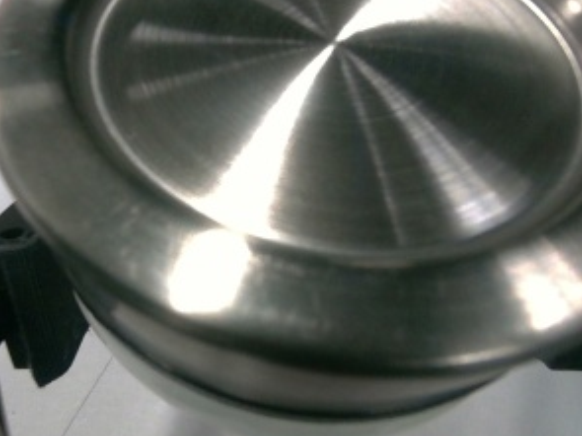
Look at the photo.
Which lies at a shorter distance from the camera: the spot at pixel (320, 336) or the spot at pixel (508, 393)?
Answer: spot at pixel (320, 336)
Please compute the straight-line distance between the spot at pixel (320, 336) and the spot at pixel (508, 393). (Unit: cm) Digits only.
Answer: 16.5
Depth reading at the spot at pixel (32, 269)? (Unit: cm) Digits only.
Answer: 7.3
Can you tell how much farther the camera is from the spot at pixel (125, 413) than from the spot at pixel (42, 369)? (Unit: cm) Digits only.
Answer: 7.8
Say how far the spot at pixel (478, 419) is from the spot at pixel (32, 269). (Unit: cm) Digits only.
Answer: 17.4
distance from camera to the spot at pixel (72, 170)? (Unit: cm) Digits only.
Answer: 6.3
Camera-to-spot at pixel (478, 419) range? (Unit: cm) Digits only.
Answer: 17.5
